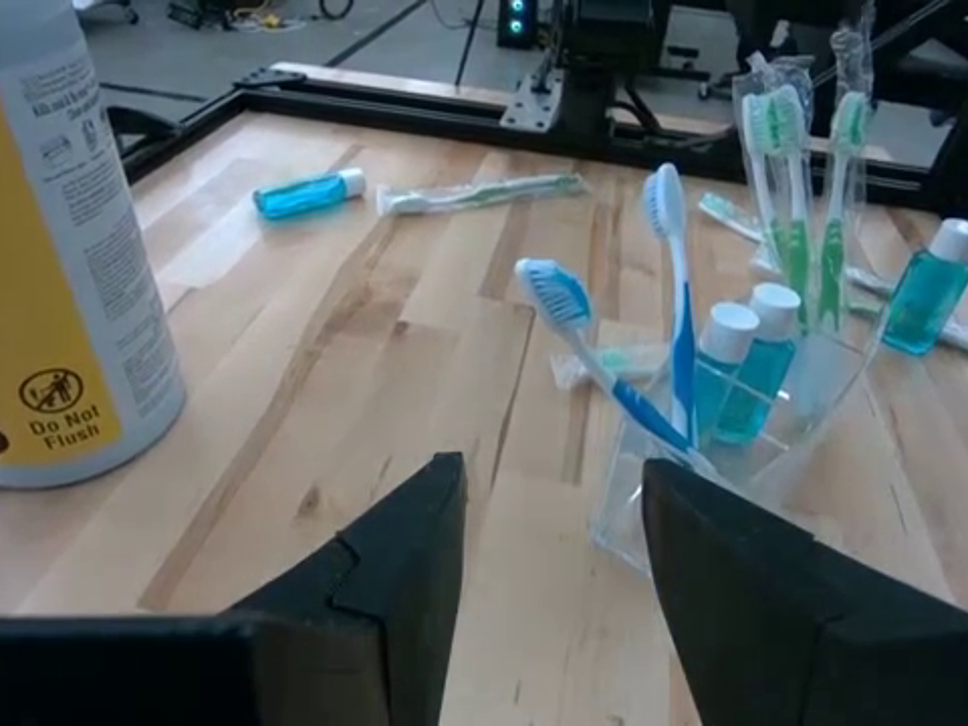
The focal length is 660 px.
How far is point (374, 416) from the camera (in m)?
0.36
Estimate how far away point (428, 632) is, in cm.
7.9
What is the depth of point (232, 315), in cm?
42.4
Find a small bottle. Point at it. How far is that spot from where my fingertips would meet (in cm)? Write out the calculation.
Where the fingertips would meet: at (556, 484), depth ≈ 11.0 cm
Small bottle: at (936, 279), depth ≈ 41.9 cm
Ahead = object depth − fingertip depth = 41.9 − 11.0 = 30.9 cm
Right of the fingertips ≈ 27.5 cm
Down from the fingertips ≈ -7.7 cm
Straight-line distance = √(ahead² + right² + down²) = √(30.9² + 27.5² + (-7.7)²) = 42.1 cm
